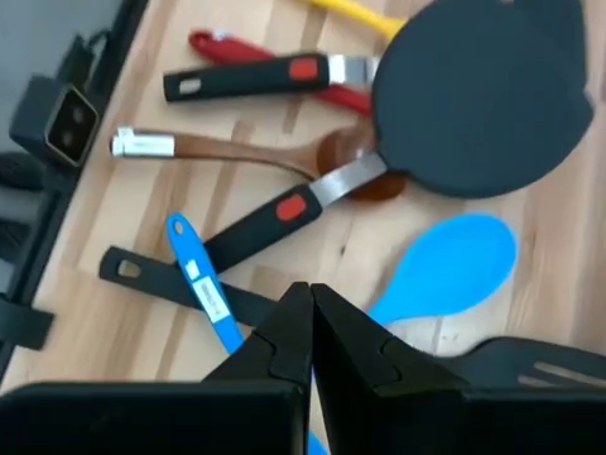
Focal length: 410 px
**Question:** Can you tell how far the black handle at x=171, y=281 is from the camera? Tell me briefly.
**Answer:** I'd say 0.260 m.

**Question:** Depth-wise, which is further back, the point at x=561, y=129 or the point at x=239, y=183? Tell me briefly.
**Answer:** The point at x=239, y=183 is the more distant one.

**Question:** The point at x=376, y=171 — depth? Tell me briefly.
**Answer:** Its depth is about 0.290 m.

**Question:** depth from camera for the point at x=11, y=327
Tell me briefly.
**Answer:** About 0.257 m.

**Question:** What's the camera's distance to the point at x=436, y=73? Tell me briefly.
**Answer:** I'd say 0.272 m.

**Question:** Is the point at x=379, y=272 in excess of 0.12 m from the lens? (yes/no)
**Answer:** yes

**Question:** Give me the depth of the point at x=320, y=259. Tell me briefly.
**Answer:** 0.293 m or so.

**Question:** What's the distance between the point at x=11, y=327 and the black handle at x=171, y=281? Tell me briefly.
**Answer:** Around 0.112 m.

